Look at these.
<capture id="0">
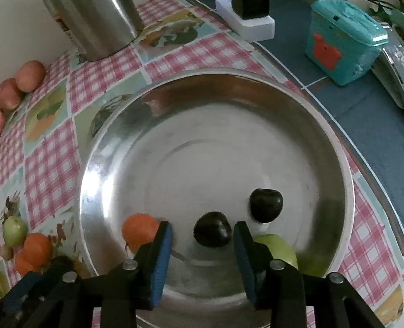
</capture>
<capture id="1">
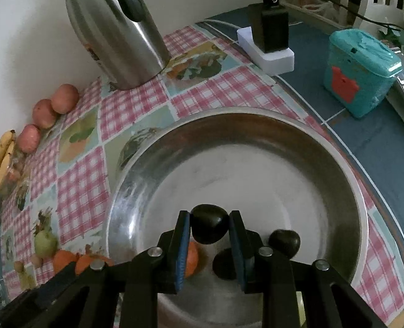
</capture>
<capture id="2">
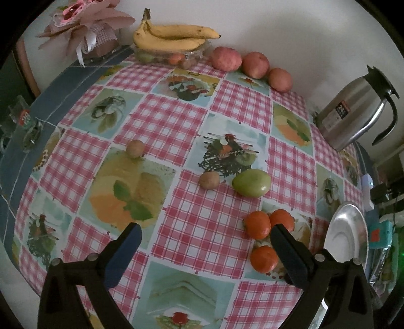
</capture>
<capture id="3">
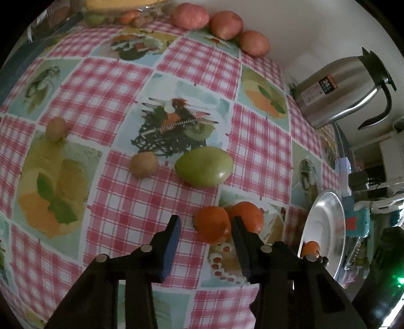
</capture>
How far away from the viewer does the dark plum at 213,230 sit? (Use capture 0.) Its depth is about 13.9 centimetres.
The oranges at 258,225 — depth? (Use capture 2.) Close to 16.9 centimetres.
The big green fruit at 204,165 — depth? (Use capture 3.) I'd estimate 13.0 centimetres.
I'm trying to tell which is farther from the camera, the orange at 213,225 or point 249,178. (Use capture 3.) Point 249,178 is further.
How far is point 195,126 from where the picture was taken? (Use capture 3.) 16.9 centimetres from the camera.
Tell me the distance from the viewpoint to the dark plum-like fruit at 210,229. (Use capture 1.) Approximately 10.8 centimetres.
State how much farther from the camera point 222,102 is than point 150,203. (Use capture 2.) Looks like 8.4 centimetres.
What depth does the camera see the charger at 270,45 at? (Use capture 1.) Its depth is about 19.4 centimetres.
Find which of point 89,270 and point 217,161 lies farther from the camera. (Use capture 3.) Point 217,161 is deeper.
